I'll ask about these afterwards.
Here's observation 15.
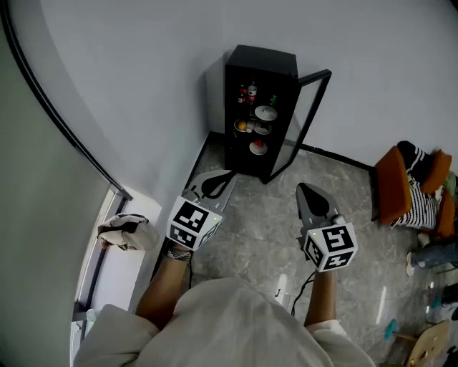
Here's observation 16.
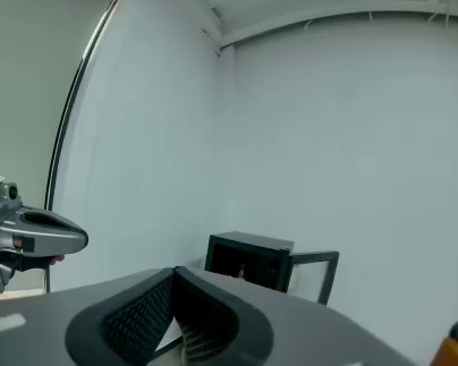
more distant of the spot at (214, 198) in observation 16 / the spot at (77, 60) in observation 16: the spot at (214, 198) in observation 16
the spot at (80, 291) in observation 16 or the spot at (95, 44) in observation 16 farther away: the spot at (95, 44) in observation 16
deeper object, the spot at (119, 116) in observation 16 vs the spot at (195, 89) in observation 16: the spot at (195, 89) in observation 16
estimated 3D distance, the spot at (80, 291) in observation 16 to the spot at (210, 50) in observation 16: 1810mm
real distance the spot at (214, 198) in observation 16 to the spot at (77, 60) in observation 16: 1228mm
